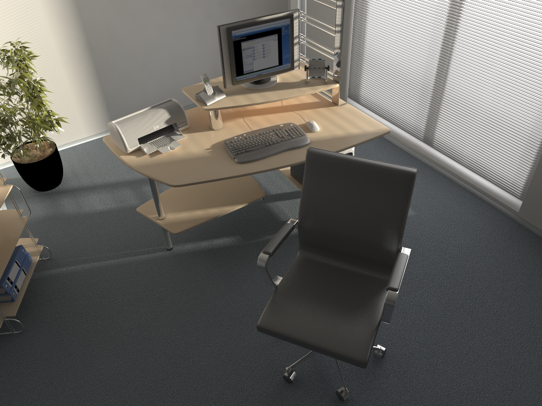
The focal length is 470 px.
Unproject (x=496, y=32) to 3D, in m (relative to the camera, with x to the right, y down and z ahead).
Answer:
(1.40, -1.06, 2.91)

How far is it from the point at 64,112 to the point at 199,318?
236 cm

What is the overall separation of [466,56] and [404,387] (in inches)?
85.7

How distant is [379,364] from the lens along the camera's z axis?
2430 mm

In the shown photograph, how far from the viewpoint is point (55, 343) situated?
2.61 m

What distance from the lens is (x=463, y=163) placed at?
352cm

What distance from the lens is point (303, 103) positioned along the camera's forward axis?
121 inches

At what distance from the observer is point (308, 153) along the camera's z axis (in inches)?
82.6

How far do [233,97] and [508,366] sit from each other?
2113 mm

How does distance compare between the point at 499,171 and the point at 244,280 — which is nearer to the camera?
the point at 244,280

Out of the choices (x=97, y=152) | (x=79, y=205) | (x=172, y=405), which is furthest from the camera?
(x=97, y=152)

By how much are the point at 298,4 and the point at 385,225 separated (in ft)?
5.60

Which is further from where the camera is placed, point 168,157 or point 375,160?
point 168,157

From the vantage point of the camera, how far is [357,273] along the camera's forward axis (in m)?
2.26

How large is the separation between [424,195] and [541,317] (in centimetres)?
115

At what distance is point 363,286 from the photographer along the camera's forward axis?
2.19m

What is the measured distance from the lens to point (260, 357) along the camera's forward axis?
249 cm

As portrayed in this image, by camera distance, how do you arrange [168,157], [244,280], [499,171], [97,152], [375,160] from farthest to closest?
[97,152] → [499,171] → [244,280] → [168,157] → [375,160]

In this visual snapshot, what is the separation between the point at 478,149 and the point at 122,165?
278 cm

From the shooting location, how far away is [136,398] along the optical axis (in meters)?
2.34

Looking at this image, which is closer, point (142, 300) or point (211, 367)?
point (211, 367)

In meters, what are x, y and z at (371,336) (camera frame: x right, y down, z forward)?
(0.41, 0.55, 1.93)

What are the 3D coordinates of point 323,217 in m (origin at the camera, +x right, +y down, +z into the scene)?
(0.24, 0.06, 2.17)
